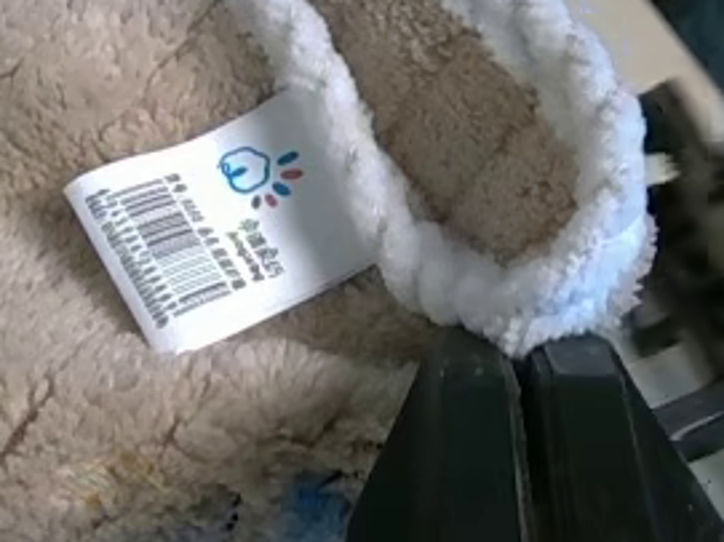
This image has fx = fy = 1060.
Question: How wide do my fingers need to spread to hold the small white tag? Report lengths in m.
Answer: Probably around 0.04 meters.

